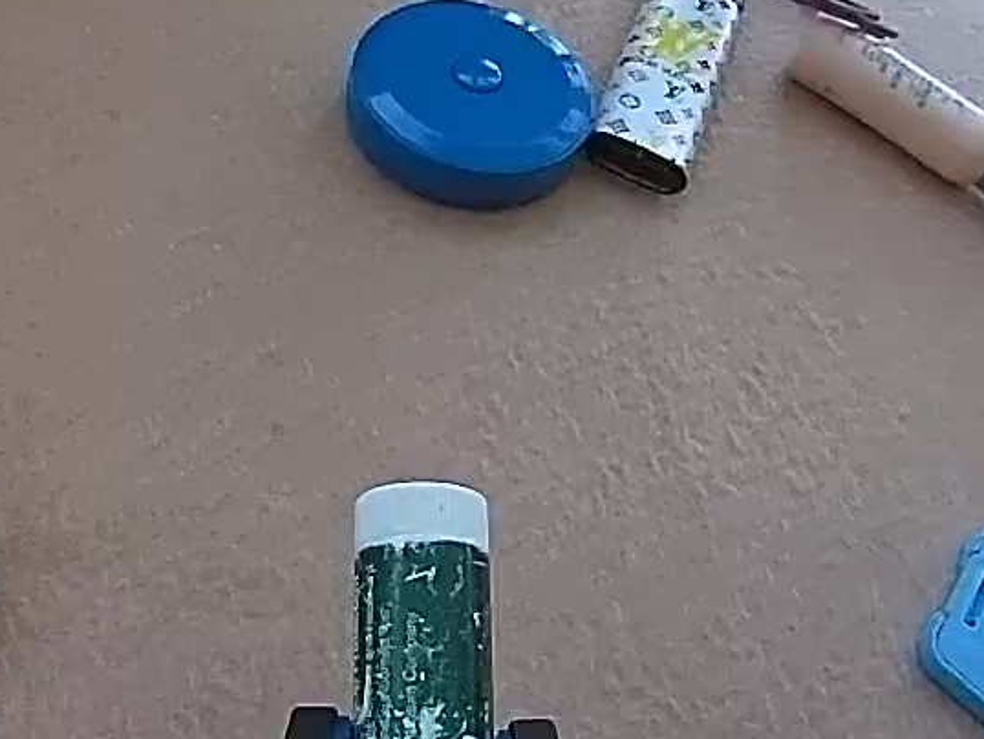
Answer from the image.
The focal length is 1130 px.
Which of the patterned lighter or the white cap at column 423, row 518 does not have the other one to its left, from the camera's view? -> the white cap
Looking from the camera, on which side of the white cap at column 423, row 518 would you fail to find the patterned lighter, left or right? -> left
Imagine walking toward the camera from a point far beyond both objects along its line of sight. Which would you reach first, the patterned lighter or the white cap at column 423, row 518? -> the patterned lighter
